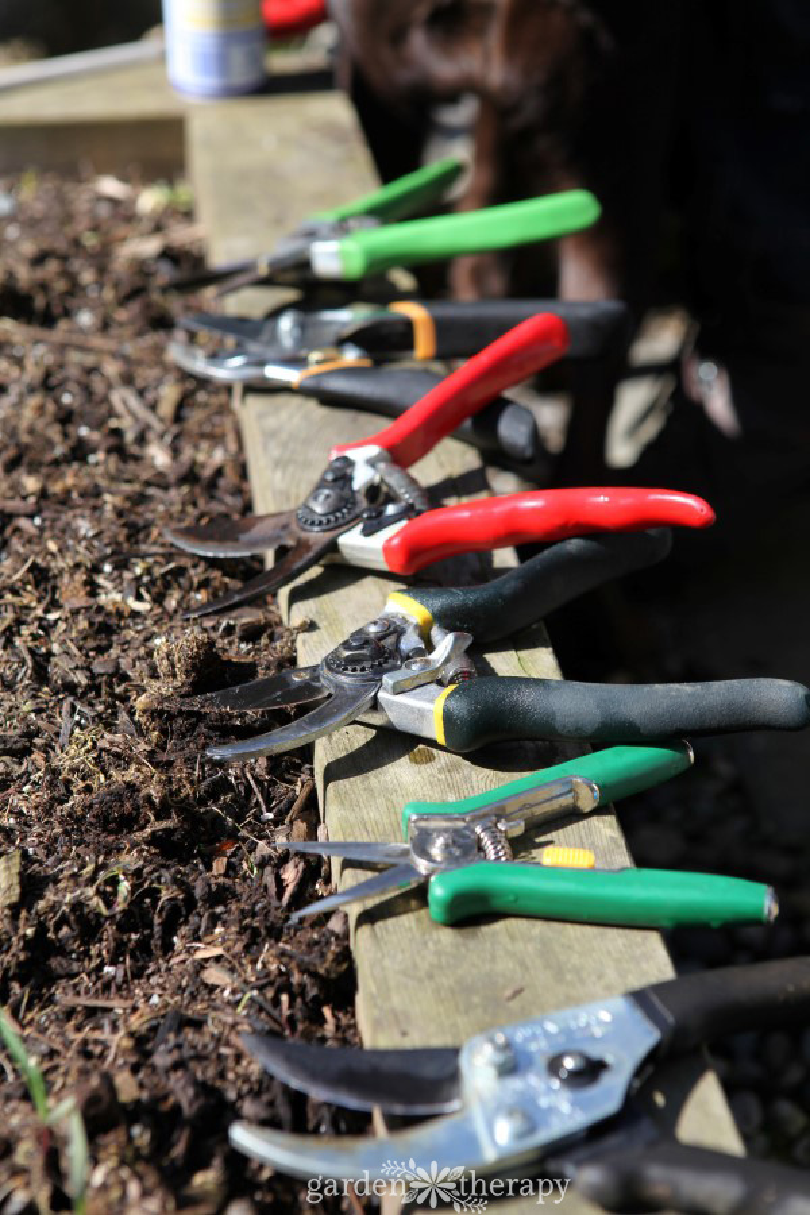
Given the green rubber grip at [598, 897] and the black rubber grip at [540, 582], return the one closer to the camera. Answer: green rubber grip
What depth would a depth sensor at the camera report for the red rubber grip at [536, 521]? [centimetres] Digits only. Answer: 73.4
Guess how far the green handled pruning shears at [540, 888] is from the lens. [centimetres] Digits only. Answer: 61.4
